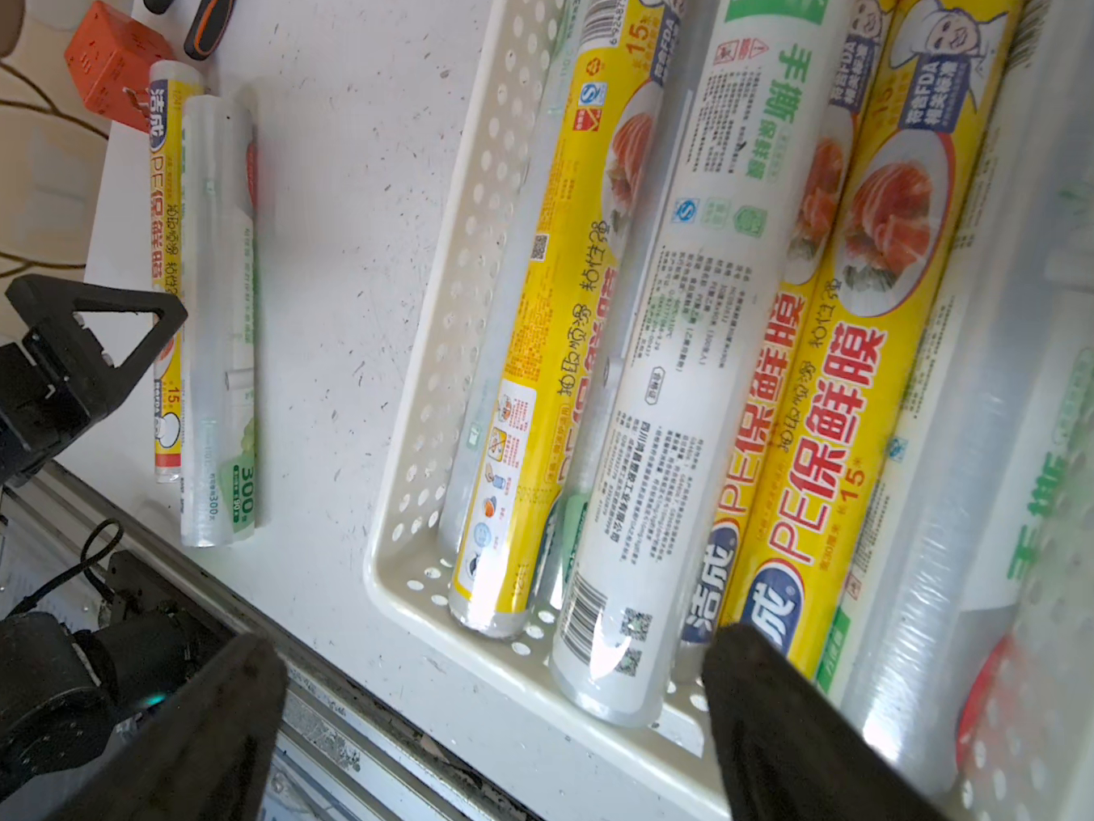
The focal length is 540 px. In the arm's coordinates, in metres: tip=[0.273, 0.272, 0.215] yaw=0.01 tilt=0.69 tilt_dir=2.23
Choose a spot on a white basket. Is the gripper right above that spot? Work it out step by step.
White basket: at (1040, 813)
Going straight down, the gripper lands at: (625, 525)
Error right in the image ≈ 0.118 m
Error up in the image ≈ -0.068 m
Image right, in the arm's axes = (cos(yaw), sin(yaw)) = (cos(0.01), sin(0.01)) = (1.000, 0.010)
Image up, in the arm's axes = (-sin(yaw), cos(yaw)) = (-0.010, 1.000)
Move = error right × image right + error up × image up = 0.118 × (1.000, 0.010) + (-0.068) × (-0.010, 1.000) = (0.119, -0.067) m
Target = tip + move = (0.273, 0.272) + (0.119, -0.067) = (0.392, 0.205) m
Distance to move = √(0.119² + (-0.067)²) = 0.137 m
Lined up (within 0.02 m)? 0.137 ≥ 0.02, so no
